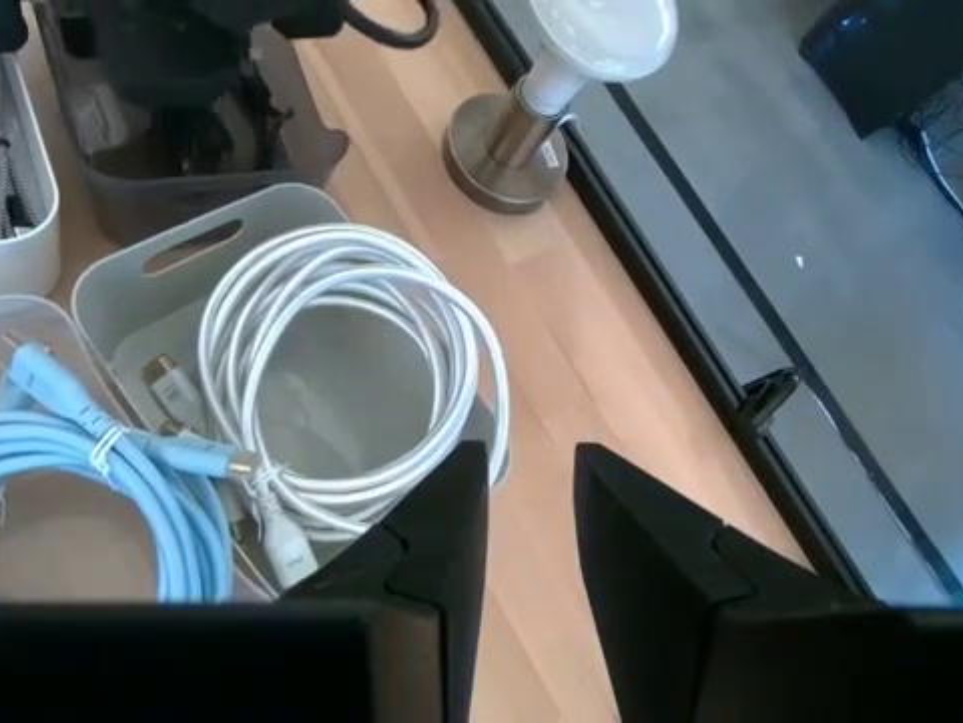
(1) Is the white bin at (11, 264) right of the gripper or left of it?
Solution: left
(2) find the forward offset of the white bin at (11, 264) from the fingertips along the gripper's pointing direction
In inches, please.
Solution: 7.6
